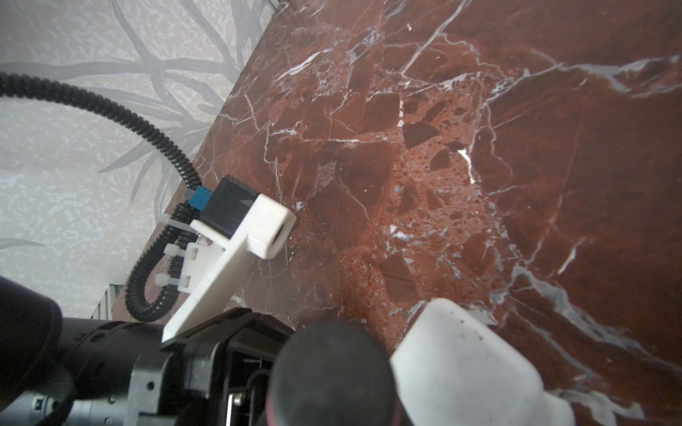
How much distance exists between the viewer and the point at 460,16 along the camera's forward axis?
21.7 centimetres

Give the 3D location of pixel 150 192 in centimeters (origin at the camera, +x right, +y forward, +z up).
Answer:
(-42.9, 52.9, 4.3)

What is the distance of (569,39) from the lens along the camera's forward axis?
0.159m

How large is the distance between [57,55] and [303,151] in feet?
1.573

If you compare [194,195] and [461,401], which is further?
[194,195]

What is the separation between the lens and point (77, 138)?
43.0 cm

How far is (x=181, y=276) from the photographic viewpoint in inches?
5.43

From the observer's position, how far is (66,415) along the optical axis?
109 mm

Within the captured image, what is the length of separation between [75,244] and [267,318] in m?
0.578

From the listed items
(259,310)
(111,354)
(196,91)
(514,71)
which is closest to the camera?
(111,354)

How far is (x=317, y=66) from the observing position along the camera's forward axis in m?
0.332

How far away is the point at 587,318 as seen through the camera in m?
0.112

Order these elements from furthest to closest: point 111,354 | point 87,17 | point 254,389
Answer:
point 87,17 → point 111,354 → point 254,389

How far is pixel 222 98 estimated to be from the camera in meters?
0.571

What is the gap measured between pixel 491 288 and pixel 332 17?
1.280 ft

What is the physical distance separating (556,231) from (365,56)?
0.802 feet

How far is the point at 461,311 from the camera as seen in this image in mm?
127

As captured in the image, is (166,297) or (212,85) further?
(212,85)

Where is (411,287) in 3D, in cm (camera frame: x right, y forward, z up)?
(4.5, 15.9, -4.5)

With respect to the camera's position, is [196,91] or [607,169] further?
[196,91]

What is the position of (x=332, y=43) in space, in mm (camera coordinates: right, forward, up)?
(-13, 332, 215)

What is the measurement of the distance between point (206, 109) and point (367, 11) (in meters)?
0.429

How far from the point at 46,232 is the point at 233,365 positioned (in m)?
0.605
